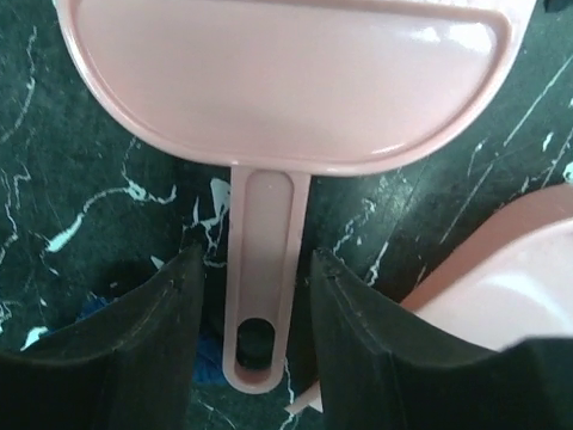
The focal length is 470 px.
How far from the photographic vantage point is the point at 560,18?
124 millimetres

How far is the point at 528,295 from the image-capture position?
6.15 inches

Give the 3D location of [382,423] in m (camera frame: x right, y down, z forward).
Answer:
(0.013, 0.028, 0.065)

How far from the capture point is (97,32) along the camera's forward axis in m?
0.119

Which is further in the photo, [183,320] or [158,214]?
[158,214]

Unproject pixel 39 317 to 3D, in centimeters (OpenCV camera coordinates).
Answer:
(-8.8, 3.7, 16.4)

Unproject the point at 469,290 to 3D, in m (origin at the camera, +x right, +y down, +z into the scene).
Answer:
(0.059, 0.024, 0.156)

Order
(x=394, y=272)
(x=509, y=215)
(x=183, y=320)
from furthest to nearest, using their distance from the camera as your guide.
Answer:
(x=394, y=272) → (x=509, y=215) → (x=183, y=320)

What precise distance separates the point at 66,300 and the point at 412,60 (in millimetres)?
136

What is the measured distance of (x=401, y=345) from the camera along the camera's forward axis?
0.076m

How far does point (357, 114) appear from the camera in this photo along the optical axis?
12.7cm

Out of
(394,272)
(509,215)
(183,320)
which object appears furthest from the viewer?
(394,272)

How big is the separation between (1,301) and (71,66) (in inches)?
3.52

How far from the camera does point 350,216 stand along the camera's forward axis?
0.147m

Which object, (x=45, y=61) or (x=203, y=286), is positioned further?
(x=203, y=286)

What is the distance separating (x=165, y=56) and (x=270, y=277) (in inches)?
2.92

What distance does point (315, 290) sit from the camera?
0.131m

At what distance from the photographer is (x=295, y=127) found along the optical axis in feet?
0.419

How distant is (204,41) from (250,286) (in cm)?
7.7

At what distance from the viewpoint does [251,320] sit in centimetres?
16.1

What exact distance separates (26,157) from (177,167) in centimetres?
4.8

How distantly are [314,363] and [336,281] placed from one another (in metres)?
0.068
